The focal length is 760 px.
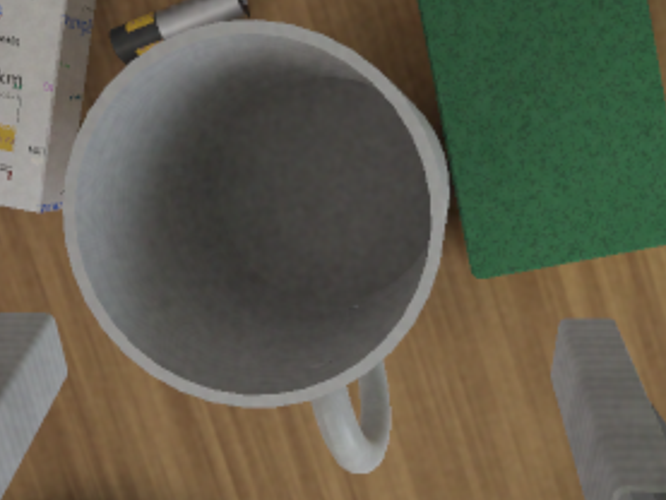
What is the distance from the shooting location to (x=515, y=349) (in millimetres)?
285

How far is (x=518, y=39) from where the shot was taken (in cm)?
24.0

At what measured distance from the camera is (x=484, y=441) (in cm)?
29.2

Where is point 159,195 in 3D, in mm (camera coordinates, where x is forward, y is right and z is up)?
(235, -52, 17)

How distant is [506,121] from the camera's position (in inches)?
9.63

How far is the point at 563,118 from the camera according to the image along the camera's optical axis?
0.792 ft

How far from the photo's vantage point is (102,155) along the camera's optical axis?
0.628ft

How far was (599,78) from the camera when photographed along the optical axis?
238 mm

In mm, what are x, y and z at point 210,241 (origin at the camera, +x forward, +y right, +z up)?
(272, -43, 3)

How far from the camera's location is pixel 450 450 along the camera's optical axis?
0.966ft
